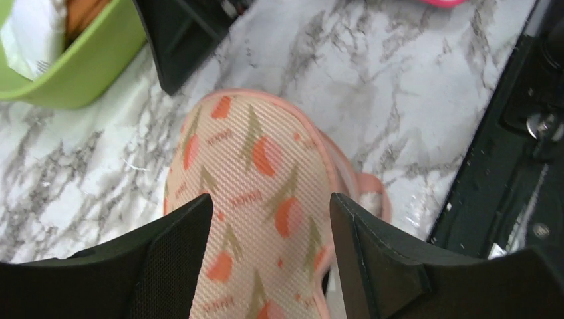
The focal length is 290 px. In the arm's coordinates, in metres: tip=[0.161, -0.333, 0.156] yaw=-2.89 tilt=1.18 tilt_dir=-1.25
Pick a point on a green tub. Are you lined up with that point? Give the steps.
Green tub: at (94, 60)
Going straight down, the gripper lands at: (287, 215)
Error right in the picture ~ -0.215 m
Error up in the picture ~ 0.175 m
Picture right, in the arm's axes = (cos(yaw), sin(yaw)) = (cos(-2.89), sin(-2.89)) = (-0.969, -0.249)
Picture up, in the arm's axes = (-sin(yaw), cos(yaw)) = (0.249, -0.969)
Move = error right * picture right + error up * picture up = -0.215 * (-0.969, -0.249) + 0.175 * (0.249, -0.969) = (0.252, -0.116) m
Goal = tip + move = (0.161, -0.333) + (0.252, -0.116) = (0.413, -0.449) m
Length of the move = sqrt(0.252**2 + (-0.116)**2) = 0.277 m
Lined up (within 0.02 m)? 0.277 >= 0.02, so no
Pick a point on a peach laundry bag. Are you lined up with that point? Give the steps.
Peach laundry bag: at (255, 157)
Going straight down, the gripper lands at: (287, 215)
Error right in the picture ~ -0.022 m
Error up in the picture ~ 0.042 m
Picture right, in the arm's axes = (cos(yaw), sin(yaw)) = (cos(-2.89), sin(-2.89)) = (-0.969, -0.249)
Picture up, in the arm's axes = (-sin(yaw), cos(yaw)) = (0.249, -0.969)
Move = error right * picture right + error up * picture up = -0.022 * (-0.969, -0.249) + 0.042 * (0.249, -0.969) = (0.032, -0.035) m
Goal = tip + move = (0.161, -0.333) + (0.032, -0.035) = (0.193, -0.368) m
Length of the move = sqrt(0.032**2 + (-0.035)**2) = 0.047 m
Lined up (within 0.02 m)? 0.047 >= 0.02, so no
